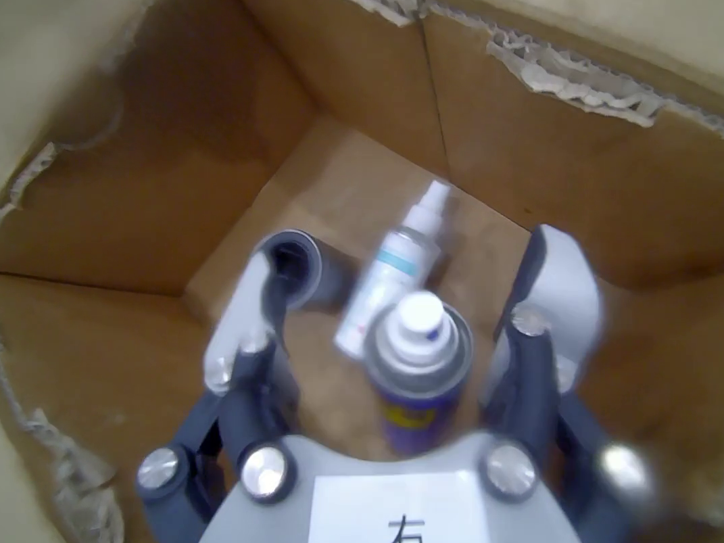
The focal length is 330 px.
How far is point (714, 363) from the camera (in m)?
0.09
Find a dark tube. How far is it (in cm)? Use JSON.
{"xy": [305, 269], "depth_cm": 20.1}
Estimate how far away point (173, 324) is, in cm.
25.3
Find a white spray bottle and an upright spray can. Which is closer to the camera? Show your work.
White spray bottle: pixel (395, 272), depth ≈ 21.7 cm
Upright spray can: pixel (420, 373), depth ≈ 10.2 cm
Comparison: 10.2 < 21.7
Closer: upright spray can
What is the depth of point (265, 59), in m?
0.23
